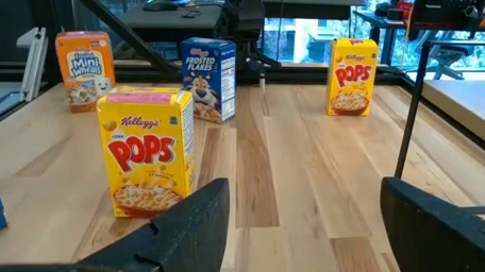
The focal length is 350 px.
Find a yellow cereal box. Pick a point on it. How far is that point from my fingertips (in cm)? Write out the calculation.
Where the fingertips would meet: pixel (310, 190), depth ~ 10.9 cm
Yellow cereal box: pixel (144, 114), depth ~ 29.6 cm
Forward = object depth - fingertip depth = 29.6 - 10.9 = 18.7 cm
Right of the fingertips ~ -12.5 cm
Down from the fingertips ~ -3.4 cm
Distance = sqrt(forward**2 + right**2 + down**2) = sqrt(18.7**2 + (-12.5)**2 + (-3.4)**2) = 22.7 cm
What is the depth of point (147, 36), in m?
1.048
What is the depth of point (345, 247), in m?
0.320
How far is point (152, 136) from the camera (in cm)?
30.5
